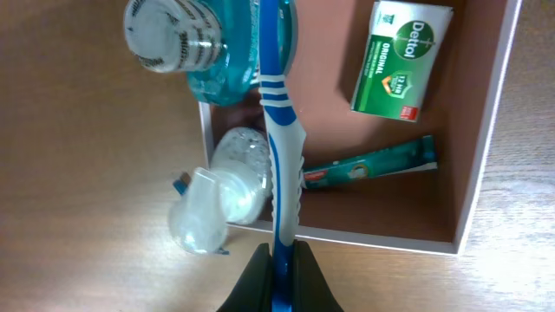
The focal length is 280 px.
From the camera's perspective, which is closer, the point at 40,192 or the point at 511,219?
the point at 511,219

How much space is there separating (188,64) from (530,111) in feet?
0.896

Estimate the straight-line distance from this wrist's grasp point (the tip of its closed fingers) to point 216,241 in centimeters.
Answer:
7.8

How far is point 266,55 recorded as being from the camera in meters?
0.076

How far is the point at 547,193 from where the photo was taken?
0.814 ft

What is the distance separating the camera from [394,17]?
213 mm

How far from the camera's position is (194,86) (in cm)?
16.1

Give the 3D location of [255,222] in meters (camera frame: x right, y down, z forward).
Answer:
(-0.017, 0.057, 0.238)

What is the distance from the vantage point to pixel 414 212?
0.813 feet

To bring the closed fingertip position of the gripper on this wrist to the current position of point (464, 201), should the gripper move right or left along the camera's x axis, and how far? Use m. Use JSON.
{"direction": "right", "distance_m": 0.130}

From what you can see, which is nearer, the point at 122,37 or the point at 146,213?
the point at 122,37

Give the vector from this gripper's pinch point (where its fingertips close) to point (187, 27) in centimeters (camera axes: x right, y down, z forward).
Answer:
(-3.4, -8.5, 1.4)

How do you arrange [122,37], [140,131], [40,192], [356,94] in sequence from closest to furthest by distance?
[356,94] → [122,37] → [140,131] → [40,192]

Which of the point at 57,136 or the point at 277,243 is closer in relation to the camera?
the point at 277,243

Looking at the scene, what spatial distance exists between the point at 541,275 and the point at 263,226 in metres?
0.279

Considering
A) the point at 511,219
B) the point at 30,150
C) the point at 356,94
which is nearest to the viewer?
the point at 356,94

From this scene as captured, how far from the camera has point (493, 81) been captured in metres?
0.160

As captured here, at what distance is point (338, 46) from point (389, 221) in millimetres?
162

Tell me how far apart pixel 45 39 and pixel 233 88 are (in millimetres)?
346

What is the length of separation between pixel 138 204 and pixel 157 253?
0.281 ft

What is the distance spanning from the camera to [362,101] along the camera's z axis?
24.0 centimetres

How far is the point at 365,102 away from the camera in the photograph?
9.42 inches

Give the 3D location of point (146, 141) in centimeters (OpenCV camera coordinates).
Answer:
(-16.5, -1.7, 36.1)

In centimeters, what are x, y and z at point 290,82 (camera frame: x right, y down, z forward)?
(1.6, -7.2, 28.1)

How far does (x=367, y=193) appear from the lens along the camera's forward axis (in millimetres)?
286

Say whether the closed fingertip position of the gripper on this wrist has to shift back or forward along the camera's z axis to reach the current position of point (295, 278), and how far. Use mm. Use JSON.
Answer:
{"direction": "back", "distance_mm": 24}

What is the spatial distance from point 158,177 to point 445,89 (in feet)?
1.127
